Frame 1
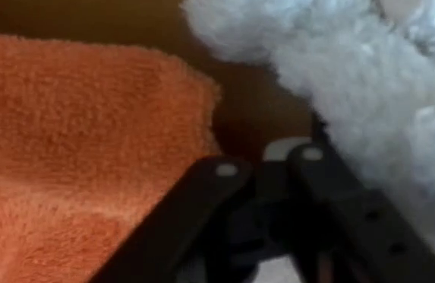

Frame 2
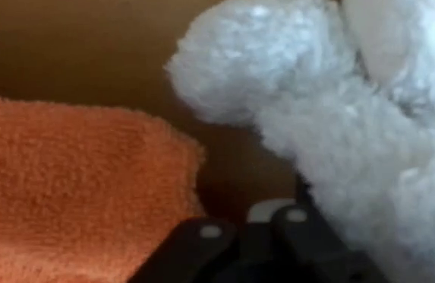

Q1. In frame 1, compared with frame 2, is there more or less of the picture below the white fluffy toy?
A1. More.

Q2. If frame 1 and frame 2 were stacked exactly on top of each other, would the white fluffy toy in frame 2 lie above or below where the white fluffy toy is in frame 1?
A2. Below.

